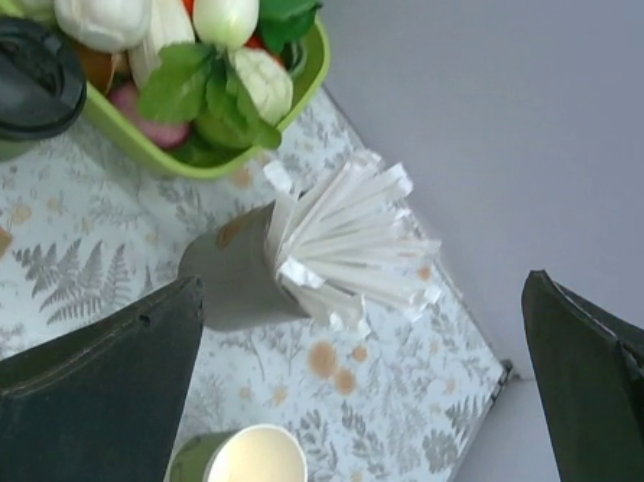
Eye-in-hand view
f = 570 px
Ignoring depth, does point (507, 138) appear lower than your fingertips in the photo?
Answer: no
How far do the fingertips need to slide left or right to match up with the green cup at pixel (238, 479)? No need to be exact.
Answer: 10 centimetres left
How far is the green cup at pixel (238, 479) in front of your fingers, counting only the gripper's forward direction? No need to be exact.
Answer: 4 centimetres
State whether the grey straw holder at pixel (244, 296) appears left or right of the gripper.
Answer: left
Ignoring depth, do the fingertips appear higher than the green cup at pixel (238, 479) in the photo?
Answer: yes
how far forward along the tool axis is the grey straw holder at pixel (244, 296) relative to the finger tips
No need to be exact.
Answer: 17 centimetres
